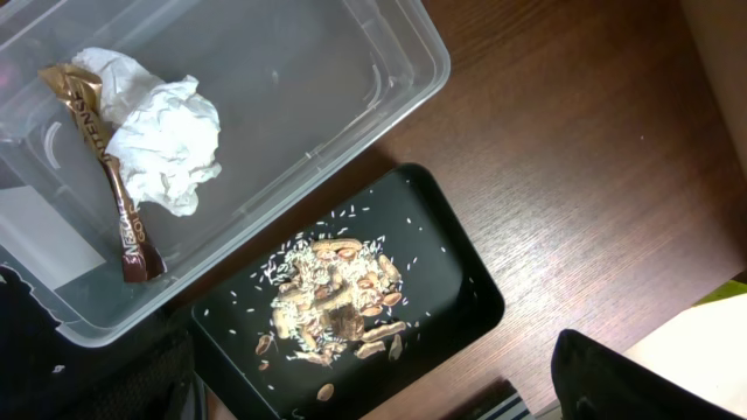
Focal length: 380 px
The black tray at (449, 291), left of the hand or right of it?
right
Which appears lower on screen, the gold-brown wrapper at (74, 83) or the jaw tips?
the jaw tips
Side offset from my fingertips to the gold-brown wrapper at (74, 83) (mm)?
left by 215 mm
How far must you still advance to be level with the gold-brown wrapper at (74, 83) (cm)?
~21.0 cm
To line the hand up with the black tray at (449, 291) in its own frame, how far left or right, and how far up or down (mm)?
right by 82 mm, down by 173 mm
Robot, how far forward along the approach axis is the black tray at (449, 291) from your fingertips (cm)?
~25.5 cm
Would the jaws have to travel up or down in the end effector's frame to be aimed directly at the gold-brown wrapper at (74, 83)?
up
